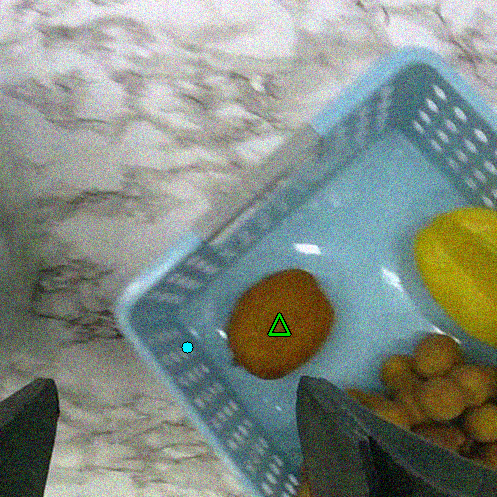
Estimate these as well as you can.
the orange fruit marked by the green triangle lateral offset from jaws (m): right 0.05
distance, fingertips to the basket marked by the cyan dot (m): 0.19
